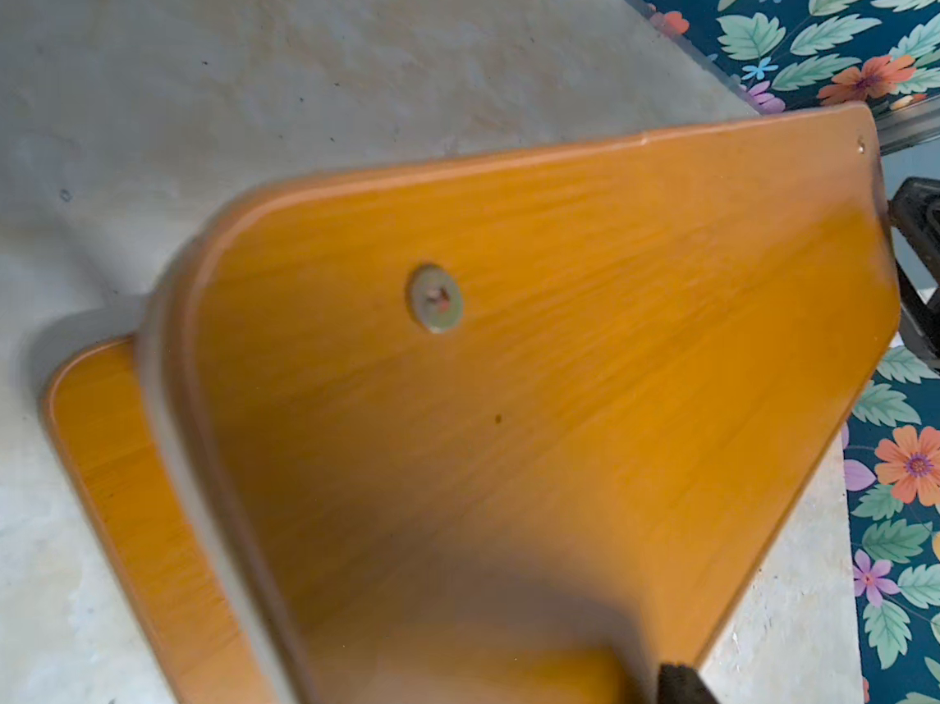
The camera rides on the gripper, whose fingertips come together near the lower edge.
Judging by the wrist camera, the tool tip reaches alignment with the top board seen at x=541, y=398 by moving up.
